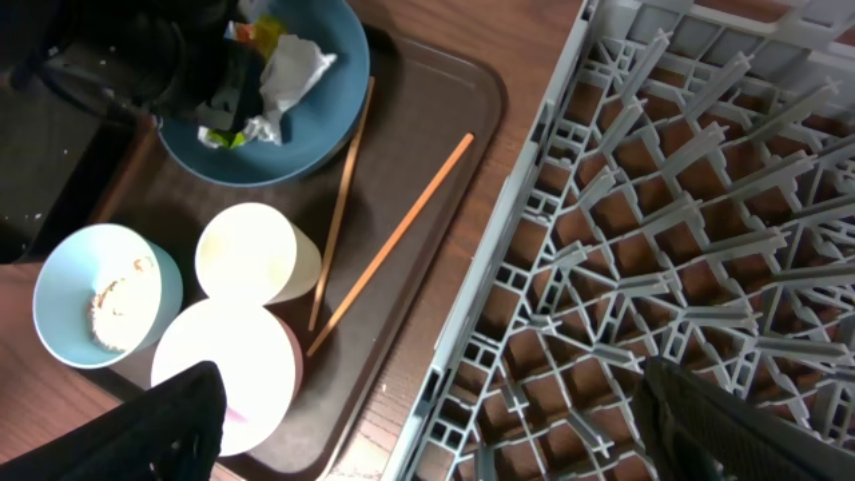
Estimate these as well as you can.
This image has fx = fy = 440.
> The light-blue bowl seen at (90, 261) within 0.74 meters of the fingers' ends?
yes
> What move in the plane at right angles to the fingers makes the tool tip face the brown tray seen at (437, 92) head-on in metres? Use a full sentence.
To point right at the brown tray seen at (437, 92), I need to shift 0.011 meters right and 0.027 meters up.
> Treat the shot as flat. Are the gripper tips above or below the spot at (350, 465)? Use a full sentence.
The gripper tips appear above the spot at (350, 465) in the shot.
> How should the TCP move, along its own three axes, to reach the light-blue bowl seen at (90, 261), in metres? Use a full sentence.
Measured from the fingertips in the end effector's frame, the light-blue bowl seen at (90, 261) lies 0.305 meters left, 0.109 meters down and 0.272 meters forward.
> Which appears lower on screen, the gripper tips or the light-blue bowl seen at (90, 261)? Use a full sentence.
In the image, the gripper tips appear lower than the light-blue bowl seen at (90, 261).
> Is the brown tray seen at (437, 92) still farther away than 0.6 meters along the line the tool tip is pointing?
no
